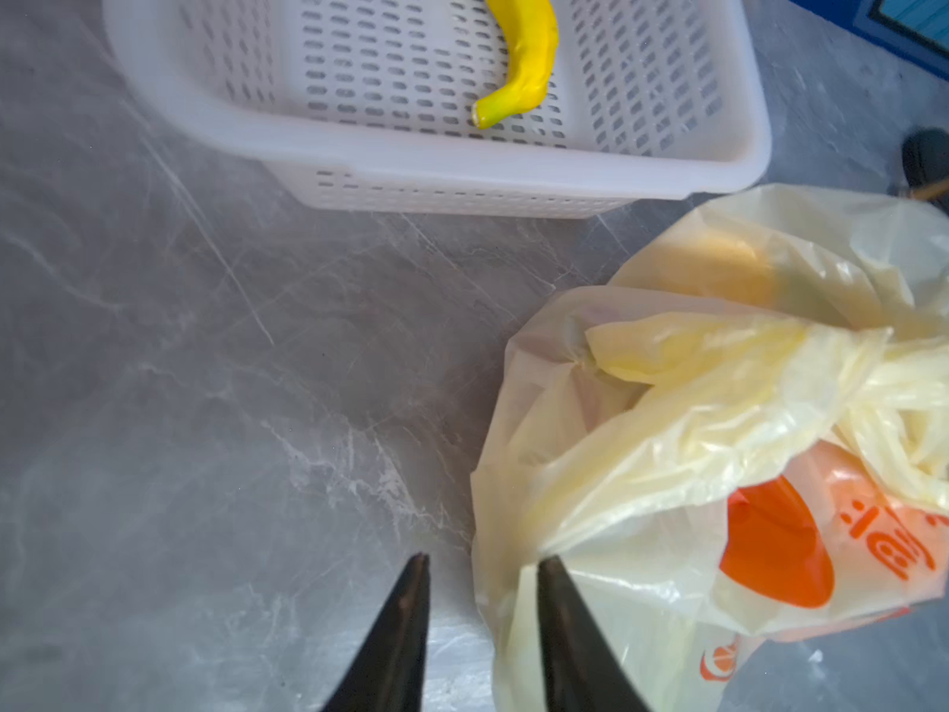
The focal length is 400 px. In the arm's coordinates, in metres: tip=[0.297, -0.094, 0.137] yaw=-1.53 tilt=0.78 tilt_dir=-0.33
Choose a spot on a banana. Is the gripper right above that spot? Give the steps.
Banana: at (528, 23)
Going straight down, the gripper lands at: (405, 511)
Error right in the picture: about 0.058 m
Error up in the picture: about 0.280 m
Picture right, in the arm's axes = (cos(yaw), sin(yaw)) = (cos(-1.53), sin(-1.53)) = (0.041, -0.999)
Picture up, in the arm's axes = (-sin(yaw), cos(yaw)) = (0.999, 0.041)
Move = error right * picture right + error up * picture up = 0.058 * (0.041, -0.999) + 0.280 * (0.999, 0.041) = (0.282, -0.046) m
Goal = tip + move = (0.297, -0.094) + (0.282, -0.046) = (0.579, -0.140) m
Distance to move = sqrt(0.282^2 + (-0.046)^2) = 0.286 m
Lined up (within 0.02 m)? 0.286 >= 0.02, so no
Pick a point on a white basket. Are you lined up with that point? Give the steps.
White basket: at (334, 90)
Going straight down, the gripper lands at: (405, 511)
Error right in the picture: about -0.054 m
Error up in the picture: about 0.222 m
Picture right, in the arm's axes = (cos(yaw), sin(yaw)) = (cos(-1.53), sin(-1.53)) = (0.041, -0.999)
Picture up, in the arm's axes = (-sin(yaw), cos(yaw)) = (0.999, 0.041)
Move = error right * picture right + error up * picture up = -0.054 * (0.041, -0.999) + 0.222 * (0.999, 0.041) = (0.220, 0.063) m
Goal = tip + move = (0.297, -0.094) + (0.220, 0.063) = (0.517, -0.031) m
Distance to move = sqrt(0.220^2 + 0.063^2) = 0.229 m
Lined up (within 0.02 m)? 0.229 >= 0.02, so no
